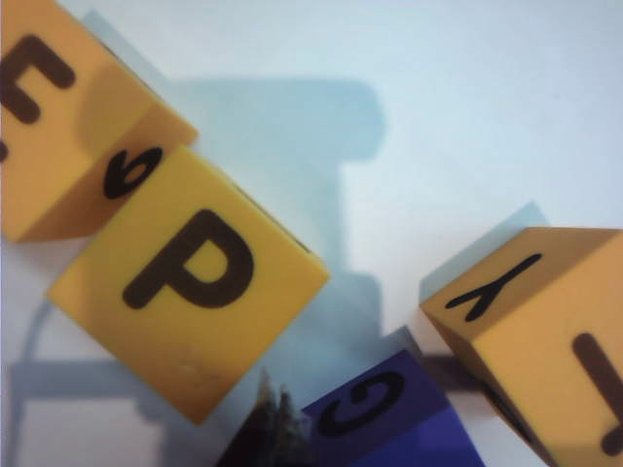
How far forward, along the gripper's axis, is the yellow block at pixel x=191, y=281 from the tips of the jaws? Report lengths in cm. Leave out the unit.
2.4
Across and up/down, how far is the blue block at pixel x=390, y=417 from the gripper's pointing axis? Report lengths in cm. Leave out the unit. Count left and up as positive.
[-2.9, -2.5]
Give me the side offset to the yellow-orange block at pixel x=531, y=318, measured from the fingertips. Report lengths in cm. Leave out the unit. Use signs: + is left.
-6.2
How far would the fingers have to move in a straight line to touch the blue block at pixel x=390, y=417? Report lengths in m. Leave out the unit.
0.041
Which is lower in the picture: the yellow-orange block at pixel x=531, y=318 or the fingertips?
the fingertips
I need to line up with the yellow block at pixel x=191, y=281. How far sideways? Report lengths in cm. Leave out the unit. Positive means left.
+2.3
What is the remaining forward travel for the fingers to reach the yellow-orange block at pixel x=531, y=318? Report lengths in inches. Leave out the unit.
0.9
